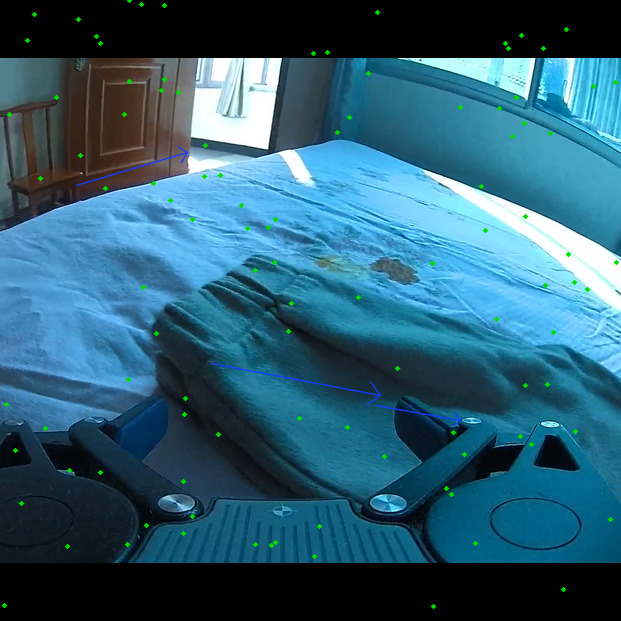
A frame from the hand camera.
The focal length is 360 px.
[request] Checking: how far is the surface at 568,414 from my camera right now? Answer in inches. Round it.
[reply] 9 in.
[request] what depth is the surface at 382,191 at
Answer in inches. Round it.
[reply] 30 in.
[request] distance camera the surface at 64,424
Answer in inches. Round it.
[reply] 6 in.
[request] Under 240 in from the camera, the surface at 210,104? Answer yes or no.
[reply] Yes.
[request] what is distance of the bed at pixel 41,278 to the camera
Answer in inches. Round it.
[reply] 10 in.
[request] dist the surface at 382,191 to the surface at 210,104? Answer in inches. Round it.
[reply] 136 in.
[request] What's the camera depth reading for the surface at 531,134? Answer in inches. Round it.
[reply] 54 in.
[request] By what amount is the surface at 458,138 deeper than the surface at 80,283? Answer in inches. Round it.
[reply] 48 in.
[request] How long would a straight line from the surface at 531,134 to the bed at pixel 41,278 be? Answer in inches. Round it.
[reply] 76 in.
